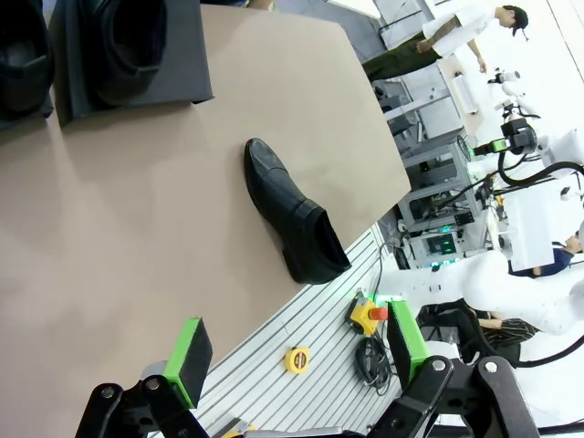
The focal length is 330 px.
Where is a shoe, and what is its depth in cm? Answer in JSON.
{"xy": [315, 257], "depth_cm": 52.5}
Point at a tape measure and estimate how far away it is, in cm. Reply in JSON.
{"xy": [297, 358], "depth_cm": 71.5}
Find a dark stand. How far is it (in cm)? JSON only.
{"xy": [181, 81], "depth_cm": 41.2}
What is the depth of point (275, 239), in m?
0.575
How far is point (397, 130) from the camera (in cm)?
267.9
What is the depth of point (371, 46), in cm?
361.1
